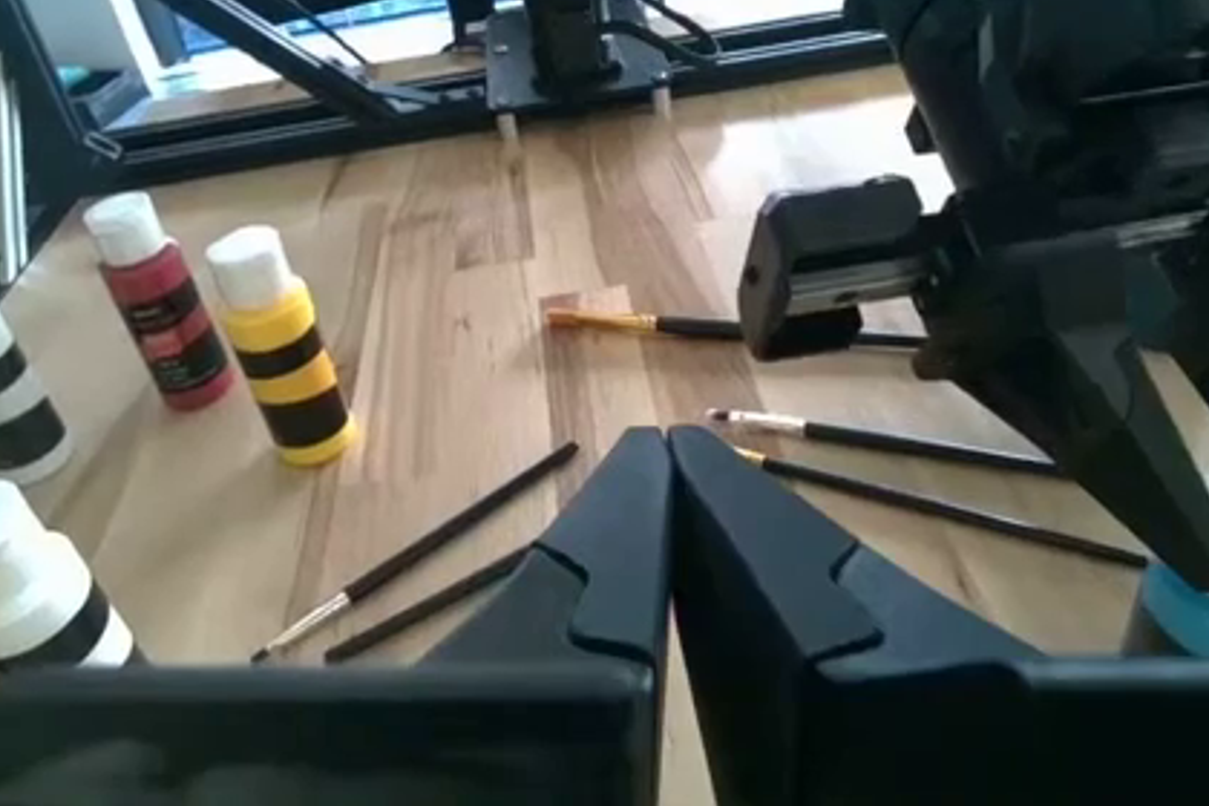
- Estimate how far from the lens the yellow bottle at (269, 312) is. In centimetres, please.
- roughly 34.8 centimetres
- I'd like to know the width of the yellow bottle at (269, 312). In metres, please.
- roughly 0.031 metres
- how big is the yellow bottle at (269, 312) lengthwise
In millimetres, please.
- roughly 100 millimetres
